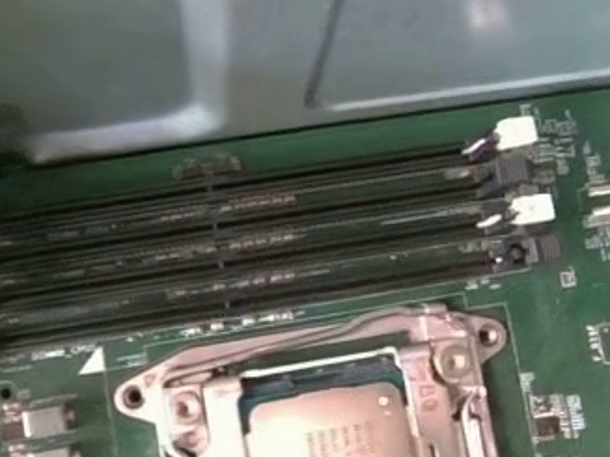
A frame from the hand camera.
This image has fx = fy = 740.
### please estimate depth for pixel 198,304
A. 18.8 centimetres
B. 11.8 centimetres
A

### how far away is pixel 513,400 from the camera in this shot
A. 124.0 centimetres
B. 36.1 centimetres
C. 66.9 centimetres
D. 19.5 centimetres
D

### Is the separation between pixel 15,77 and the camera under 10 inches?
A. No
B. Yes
B

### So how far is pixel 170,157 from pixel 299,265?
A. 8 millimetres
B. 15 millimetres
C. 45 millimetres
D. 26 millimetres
C

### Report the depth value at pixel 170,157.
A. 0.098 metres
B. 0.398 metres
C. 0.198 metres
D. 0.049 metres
C

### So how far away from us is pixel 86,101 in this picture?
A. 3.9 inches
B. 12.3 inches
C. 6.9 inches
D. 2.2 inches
C

